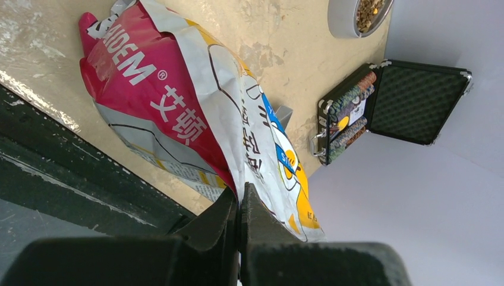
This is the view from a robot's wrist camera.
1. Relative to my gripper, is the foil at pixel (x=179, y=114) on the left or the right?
left
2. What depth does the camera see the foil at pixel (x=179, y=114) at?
16.8 cm
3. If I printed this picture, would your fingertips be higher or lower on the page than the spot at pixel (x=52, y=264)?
higher
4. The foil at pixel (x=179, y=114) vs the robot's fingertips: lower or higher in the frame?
higher
